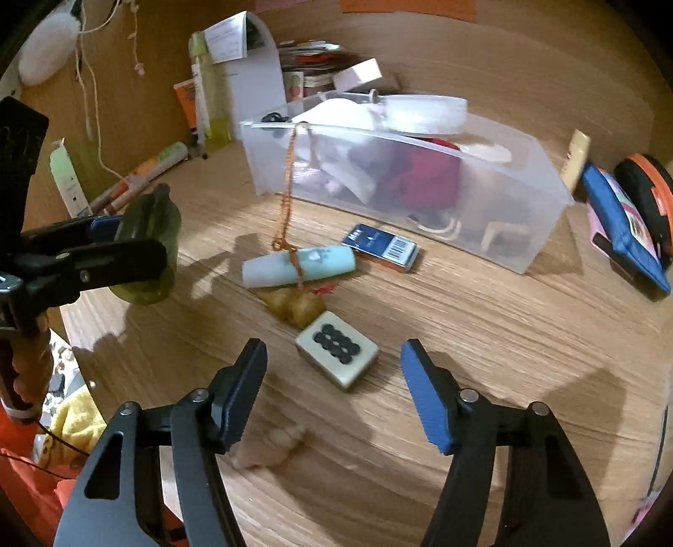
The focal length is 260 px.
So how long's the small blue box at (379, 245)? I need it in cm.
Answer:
5.0cm
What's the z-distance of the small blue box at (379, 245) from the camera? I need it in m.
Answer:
0.174m
